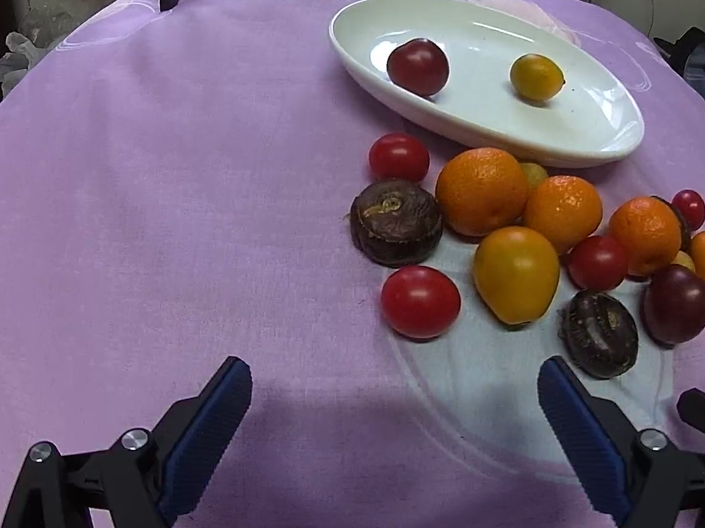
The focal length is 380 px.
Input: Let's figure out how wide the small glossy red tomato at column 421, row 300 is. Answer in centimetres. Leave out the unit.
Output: 3.0
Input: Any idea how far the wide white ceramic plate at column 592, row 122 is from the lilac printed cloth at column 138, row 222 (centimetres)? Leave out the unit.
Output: 32.7
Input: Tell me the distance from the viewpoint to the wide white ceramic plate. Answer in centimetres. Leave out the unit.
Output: 26.7
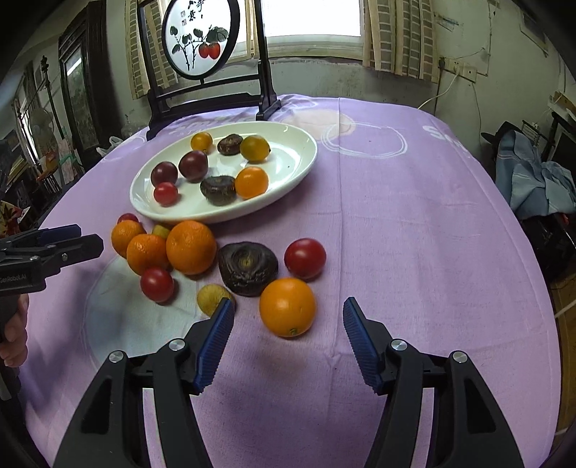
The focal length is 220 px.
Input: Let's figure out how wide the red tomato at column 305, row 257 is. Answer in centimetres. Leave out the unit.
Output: 3.1
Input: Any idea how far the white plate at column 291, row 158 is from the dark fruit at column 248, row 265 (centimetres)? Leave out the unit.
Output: 19.0
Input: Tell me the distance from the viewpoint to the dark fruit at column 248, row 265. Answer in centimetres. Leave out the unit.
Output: 16.3
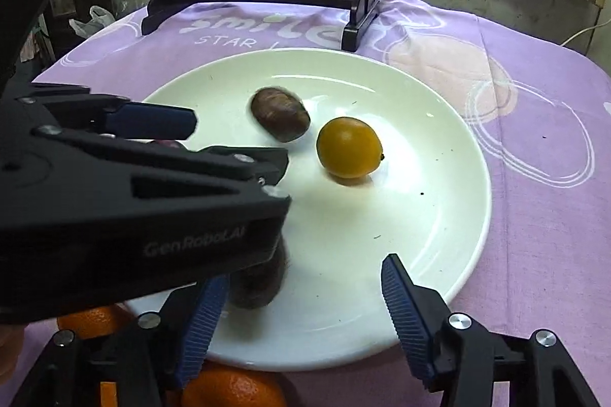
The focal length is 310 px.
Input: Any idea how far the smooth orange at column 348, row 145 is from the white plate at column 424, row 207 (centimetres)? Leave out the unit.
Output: 6.3
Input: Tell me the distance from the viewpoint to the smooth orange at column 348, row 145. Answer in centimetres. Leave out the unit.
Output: 18.7
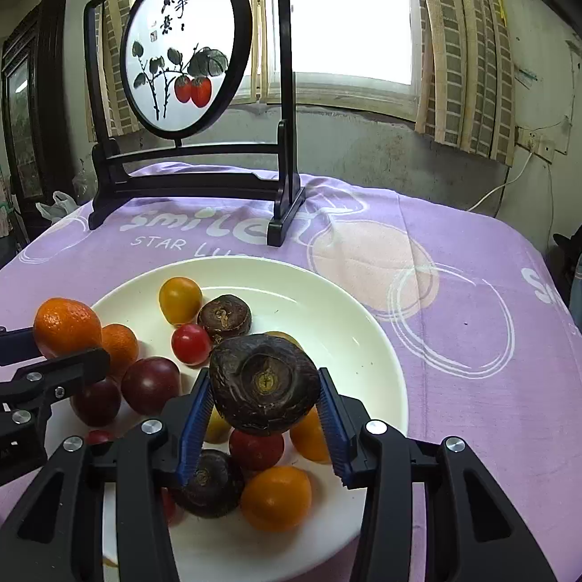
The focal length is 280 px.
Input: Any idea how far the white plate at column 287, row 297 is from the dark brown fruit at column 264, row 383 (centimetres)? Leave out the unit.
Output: 14.2
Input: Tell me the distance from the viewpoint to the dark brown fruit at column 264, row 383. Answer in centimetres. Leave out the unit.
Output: 10.5
